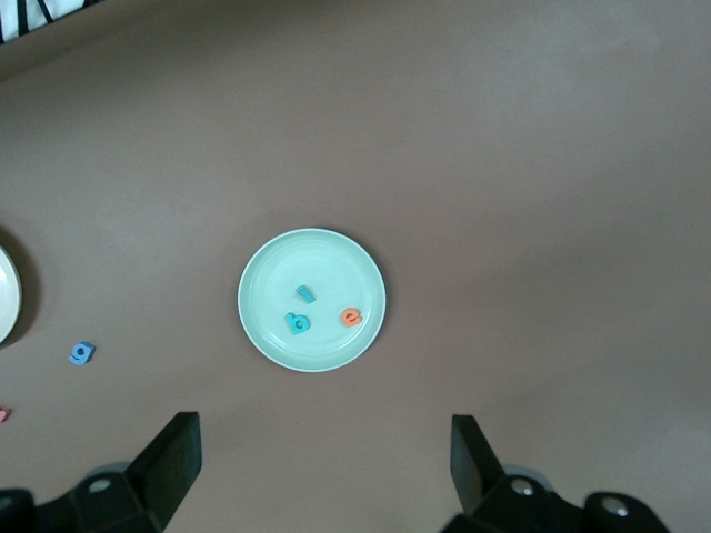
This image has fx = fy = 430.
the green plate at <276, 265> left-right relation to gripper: left
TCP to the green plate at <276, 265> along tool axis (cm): 43.0
